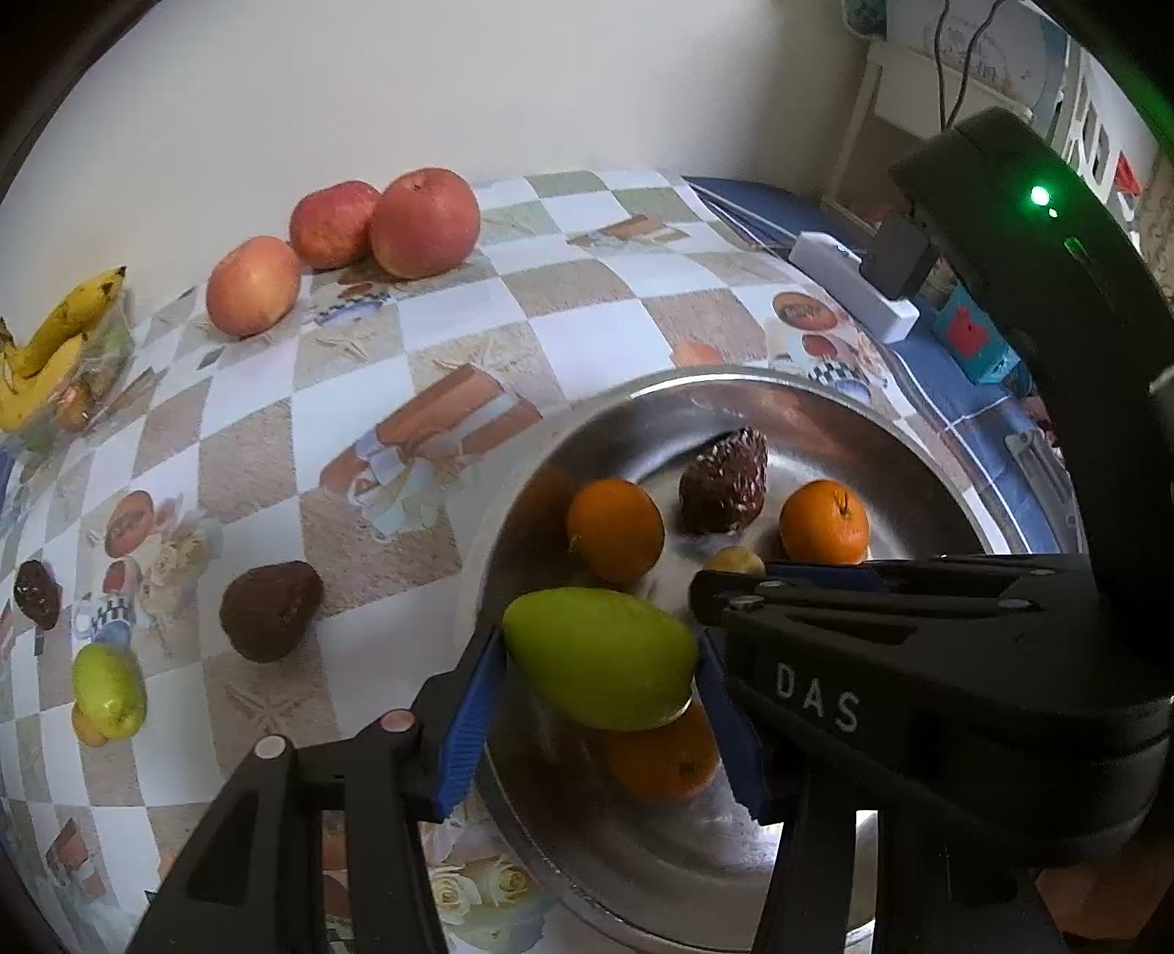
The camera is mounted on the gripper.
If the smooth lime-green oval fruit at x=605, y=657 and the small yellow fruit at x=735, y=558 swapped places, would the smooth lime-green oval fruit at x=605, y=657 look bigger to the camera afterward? No.
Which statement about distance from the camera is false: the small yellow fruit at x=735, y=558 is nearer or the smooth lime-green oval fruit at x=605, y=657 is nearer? The small yellow fruit is nearer.
